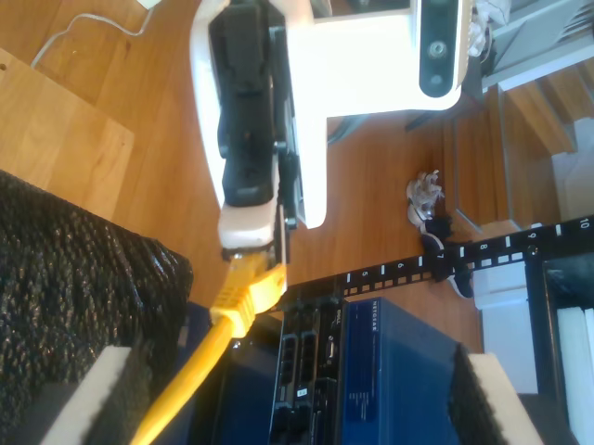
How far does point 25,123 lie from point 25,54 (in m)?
1.088

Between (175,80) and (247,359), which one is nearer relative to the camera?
(247,359)

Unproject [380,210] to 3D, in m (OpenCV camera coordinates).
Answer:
(0.377, -0.047, 2.791)

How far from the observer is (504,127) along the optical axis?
11.160 feet

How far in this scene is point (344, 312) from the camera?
0.598 metres

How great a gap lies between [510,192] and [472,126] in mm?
527

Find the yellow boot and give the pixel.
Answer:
(249, 288)

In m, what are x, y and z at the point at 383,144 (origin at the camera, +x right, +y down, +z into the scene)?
(0.422, -0.403, 2.981)

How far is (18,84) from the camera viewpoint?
0.666 m

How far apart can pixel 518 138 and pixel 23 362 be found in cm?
355.6

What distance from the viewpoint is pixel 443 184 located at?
330.0 centimetres

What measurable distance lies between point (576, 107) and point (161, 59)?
10.591 ft

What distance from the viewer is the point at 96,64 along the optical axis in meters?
1.767

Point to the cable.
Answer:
(200,362)

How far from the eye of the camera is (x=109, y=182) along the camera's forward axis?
73.1 cm

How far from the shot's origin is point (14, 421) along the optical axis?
492mm

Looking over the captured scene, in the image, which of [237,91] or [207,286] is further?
[207,286]

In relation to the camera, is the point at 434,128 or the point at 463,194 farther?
the point at 434,128

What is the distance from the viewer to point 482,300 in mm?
3176
